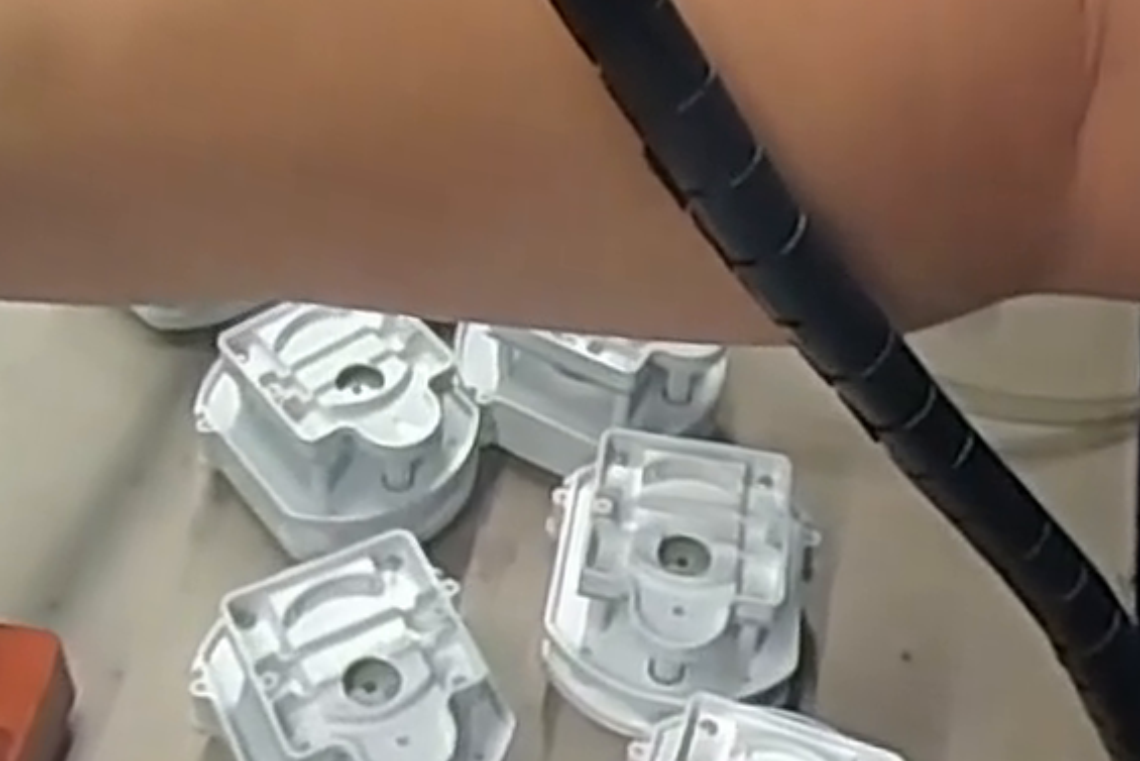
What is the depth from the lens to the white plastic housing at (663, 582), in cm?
36.0
